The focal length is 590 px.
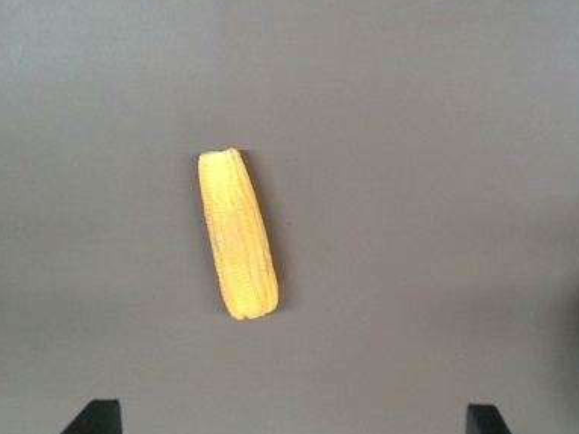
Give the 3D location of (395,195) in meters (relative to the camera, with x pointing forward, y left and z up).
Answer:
(0.539, -0.099, 0.020)

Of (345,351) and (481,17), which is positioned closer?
(481,17)

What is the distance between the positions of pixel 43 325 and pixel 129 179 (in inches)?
6.87

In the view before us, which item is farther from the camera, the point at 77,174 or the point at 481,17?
the point at 77,174

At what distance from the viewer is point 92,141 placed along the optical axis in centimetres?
55.5

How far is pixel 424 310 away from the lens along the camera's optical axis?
0.560 meters

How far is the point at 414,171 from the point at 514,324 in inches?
7.11

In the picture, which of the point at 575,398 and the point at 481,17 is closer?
the point at 481,17

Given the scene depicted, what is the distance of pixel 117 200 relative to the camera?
565mm

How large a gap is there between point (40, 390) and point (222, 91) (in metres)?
0.355

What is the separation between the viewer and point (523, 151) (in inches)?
20.44

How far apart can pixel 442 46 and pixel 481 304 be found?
246mm

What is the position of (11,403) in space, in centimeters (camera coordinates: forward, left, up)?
(61.8, 28.1, -18.8)

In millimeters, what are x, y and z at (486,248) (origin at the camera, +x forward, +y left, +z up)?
(541, -186, -30)

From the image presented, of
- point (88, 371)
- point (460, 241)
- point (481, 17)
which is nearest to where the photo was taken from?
point (481, 17)

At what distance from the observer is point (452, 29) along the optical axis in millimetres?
503

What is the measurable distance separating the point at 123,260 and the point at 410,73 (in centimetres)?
32.3

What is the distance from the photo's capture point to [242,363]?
58.8 cm

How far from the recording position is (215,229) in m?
0.522

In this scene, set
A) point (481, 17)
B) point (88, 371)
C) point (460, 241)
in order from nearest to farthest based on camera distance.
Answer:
point (481, 17), point (460, 241), point (88, 371)

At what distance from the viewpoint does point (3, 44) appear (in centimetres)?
54.1

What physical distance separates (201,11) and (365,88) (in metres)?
0.159

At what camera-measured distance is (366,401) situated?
586 millimetres
